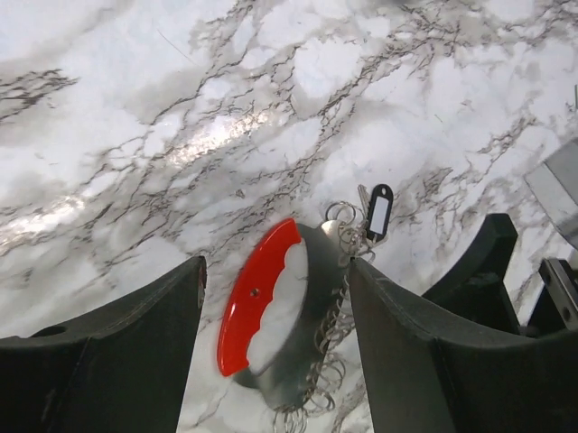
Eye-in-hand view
Query: how far away is the black tag near [377, 212] from the spot at pixel [135, 419]
(in metres)
Result: 0.246
Query: How far does the spot at pixel [69, 286] sit from the spot at pixel [83, 271] in metres?
Result: 0.011
Query: what is distance of the black tag near [377, 212] to the camera
(in metres)
Result: 0.297
Query: Need depth of the spot at pixel [297, 273] from the camera. (in metres)
Result: 0.267
Query: How far does the spot at pixel [280, 363] lie from the point of view of this shot in metres?
Result: 0.263
Query: How far is the spot at pixel [218, 187] from where the picture was taken in metres?
Result: 0.240
Query: Estimate the distance between the camera and the spot at pixel [83, 271]. (in metres)
Result: 0.208
